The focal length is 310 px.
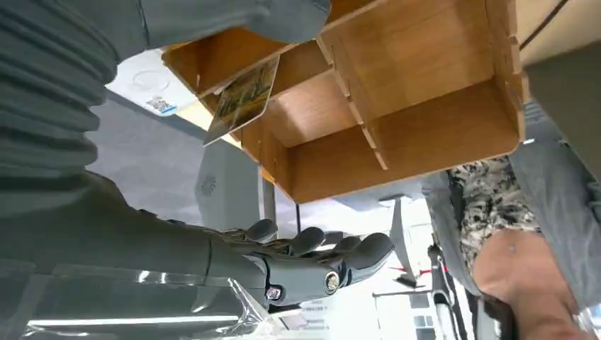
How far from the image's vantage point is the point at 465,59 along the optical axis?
8.76 inches

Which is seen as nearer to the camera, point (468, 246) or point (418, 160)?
point (418, 160)

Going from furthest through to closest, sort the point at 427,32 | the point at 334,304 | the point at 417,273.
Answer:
the point at 334,304
the point at 417,273
the point at 427,32

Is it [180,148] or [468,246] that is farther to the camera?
[180,148]

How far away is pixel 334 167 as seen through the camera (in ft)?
0.910

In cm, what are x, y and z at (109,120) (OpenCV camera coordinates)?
(-104.6, -28.1, 166.1)

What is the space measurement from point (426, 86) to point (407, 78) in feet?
0.059

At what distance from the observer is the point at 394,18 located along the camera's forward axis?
200mm

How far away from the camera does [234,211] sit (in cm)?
121.8

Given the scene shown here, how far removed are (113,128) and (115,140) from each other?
0.140 meters

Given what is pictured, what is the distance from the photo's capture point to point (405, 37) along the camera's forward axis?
21.0 cm

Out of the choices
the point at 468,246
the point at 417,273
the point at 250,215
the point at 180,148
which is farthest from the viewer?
the point at 417,273

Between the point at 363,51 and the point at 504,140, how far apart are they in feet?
0.387

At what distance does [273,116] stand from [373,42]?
0.347ft

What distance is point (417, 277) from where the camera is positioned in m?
3.328

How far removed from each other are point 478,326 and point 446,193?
1047 millimetres

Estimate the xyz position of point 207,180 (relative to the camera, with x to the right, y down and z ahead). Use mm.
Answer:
(-398, 35, 1302)

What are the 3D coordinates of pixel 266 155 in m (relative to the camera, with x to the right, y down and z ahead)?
(-0.030, -0.015, 0.272)

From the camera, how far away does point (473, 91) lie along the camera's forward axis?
0.238 meters

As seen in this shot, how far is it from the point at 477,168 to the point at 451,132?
0.750 meters

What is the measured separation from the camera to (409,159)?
0.244m

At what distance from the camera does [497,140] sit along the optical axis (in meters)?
0.218

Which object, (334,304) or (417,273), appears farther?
(334,304)
